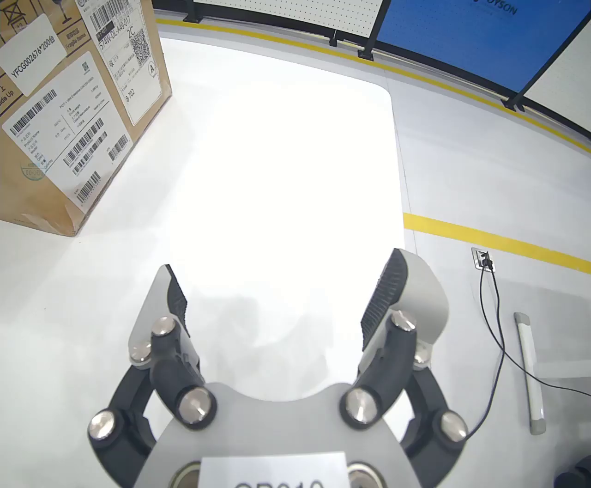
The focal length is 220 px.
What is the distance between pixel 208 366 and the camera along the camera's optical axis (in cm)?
16.8

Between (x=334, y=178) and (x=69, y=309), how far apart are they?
28.4 centimetres

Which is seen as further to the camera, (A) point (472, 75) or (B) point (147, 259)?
(A) point (472, 75)

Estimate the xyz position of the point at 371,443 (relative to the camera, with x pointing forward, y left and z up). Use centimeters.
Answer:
(5.0, -1.9, -4.7)

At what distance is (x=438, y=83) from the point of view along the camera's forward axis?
72.16 inches

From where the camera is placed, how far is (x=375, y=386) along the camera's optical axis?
6.2cm

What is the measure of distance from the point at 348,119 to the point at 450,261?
909mm

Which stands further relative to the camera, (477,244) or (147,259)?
(477,244)

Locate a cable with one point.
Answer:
(496, 332)

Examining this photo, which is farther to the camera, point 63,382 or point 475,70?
point 475,70

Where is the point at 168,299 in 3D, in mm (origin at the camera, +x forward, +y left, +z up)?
(91, 51, -24)

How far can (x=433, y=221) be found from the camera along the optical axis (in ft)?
3.431

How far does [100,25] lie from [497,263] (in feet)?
4.888

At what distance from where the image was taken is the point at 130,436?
0.060 meters

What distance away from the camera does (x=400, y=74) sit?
5.917ft

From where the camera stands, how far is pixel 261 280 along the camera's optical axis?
0.670 feet

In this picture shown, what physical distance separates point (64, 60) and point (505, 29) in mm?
2775

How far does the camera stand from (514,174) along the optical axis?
4.745 ft
